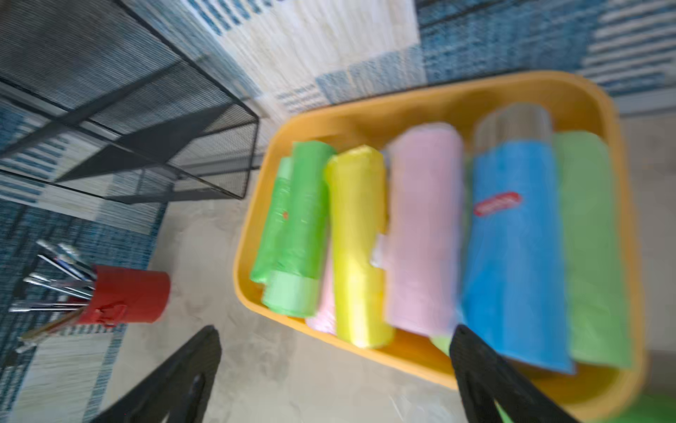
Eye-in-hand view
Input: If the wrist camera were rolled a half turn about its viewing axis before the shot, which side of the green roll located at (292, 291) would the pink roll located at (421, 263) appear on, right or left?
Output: left
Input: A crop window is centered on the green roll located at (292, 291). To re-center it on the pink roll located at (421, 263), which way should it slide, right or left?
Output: right
